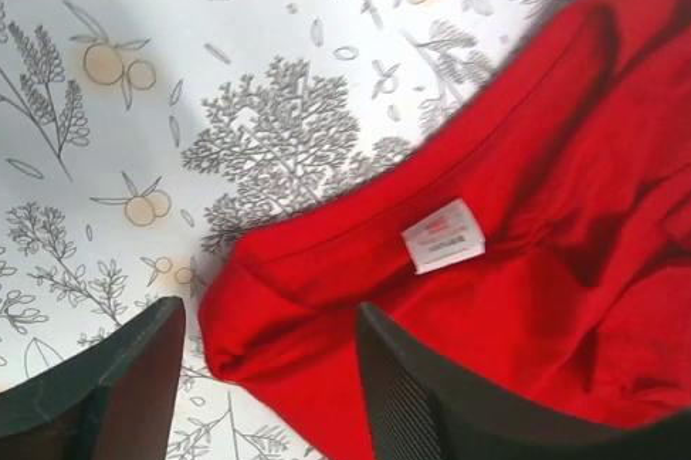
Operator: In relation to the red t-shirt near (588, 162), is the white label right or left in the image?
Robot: left
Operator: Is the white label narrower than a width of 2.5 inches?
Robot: yes
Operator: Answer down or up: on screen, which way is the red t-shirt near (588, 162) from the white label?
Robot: up
